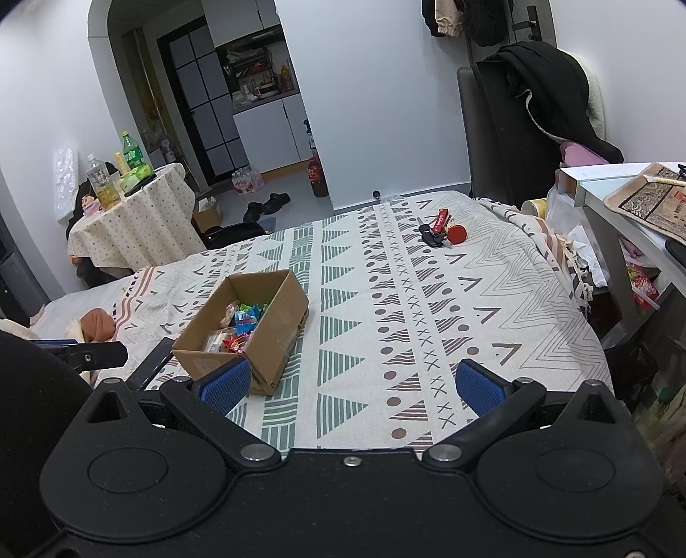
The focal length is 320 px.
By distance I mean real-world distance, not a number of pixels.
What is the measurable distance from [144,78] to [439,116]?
125.44 inches

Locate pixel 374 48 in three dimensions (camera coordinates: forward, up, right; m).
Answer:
(1.325, 1.201, 0.118)

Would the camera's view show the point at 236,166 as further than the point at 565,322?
Yes

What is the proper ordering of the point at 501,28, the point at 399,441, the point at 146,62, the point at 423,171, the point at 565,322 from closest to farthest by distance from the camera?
the point at 399,441, the point at 565,322, the point at 501,28, the point at 423,171, the point at 146,62

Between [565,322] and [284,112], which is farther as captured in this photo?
[284,112]

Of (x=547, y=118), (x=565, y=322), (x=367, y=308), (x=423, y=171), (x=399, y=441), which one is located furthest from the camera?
(x=423, y=171)

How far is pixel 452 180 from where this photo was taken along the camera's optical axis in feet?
5.905

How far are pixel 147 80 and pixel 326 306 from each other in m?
3.658

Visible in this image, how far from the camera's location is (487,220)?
2.073ft

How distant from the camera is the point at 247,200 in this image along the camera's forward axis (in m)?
2.617

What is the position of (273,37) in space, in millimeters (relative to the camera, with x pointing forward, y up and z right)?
(2368, 2367, -764)

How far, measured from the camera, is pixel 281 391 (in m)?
0.464

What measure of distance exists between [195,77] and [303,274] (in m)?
3.326

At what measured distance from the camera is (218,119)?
2.978 meters

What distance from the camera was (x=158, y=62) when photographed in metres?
2.402

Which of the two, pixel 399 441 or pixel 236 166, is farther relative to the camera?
pixel 236 166

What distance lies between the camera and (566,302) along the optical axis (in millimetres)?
420

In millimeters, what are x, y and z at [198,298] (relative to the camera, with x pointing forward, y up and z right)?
(762, -43, -397)

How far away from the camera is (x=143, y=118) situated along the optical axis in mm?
2602

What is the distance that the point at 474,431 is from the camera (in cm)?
6.2

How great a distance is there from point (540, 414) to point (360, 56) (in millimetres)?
1752

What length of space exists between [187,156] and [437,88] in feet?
9.581

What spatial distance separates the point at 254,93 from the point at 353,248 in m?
2.670
